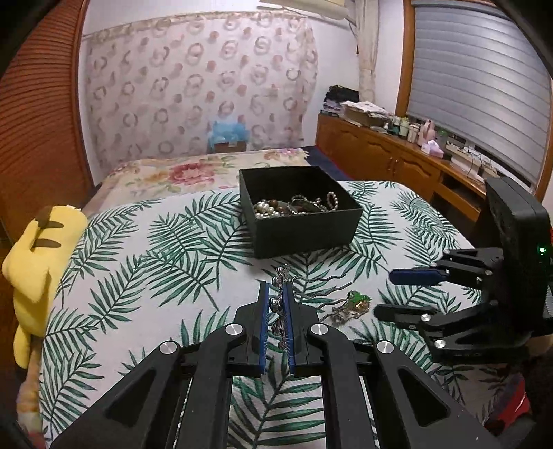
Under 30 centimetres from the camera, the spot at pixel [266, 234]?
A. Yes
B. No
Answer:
A
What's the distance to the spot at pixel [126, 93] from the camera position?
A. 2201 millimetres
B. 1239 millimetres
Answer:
B
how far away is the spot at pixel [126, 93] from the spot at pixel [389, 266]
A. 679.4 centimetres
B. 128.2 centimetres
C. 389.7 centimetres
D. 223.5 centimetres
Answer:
D
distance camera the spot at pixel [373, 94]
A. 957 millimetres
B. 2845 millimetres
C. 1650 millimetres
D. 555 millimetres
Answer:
C
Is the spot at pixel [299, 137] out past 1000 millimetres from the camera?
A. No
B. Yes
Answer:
B
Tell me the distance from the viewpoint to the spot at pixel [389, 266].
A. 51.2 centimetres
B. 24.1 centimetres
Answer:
B
